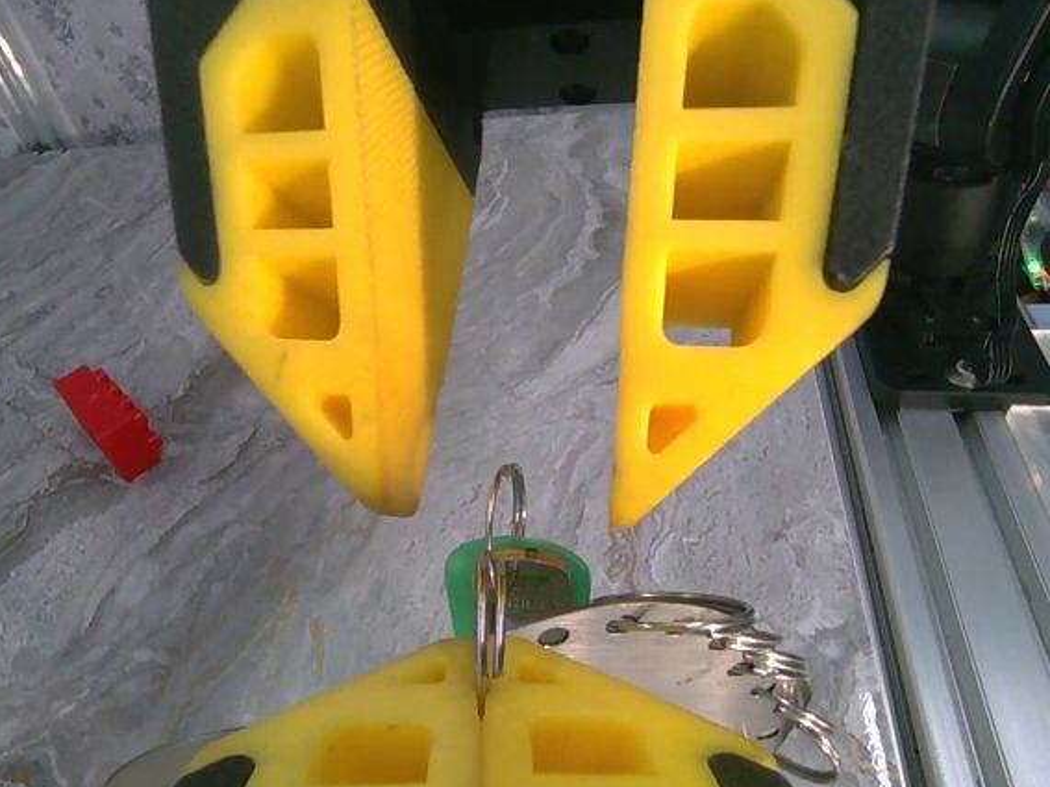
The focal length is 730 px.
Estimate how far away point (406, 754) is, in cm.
7.2
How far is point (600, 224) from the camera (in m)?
0.456
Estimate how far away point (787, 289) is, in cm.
7.3
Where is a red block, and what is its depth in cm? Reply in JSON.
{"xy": [106, 412], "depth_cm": 34.8}
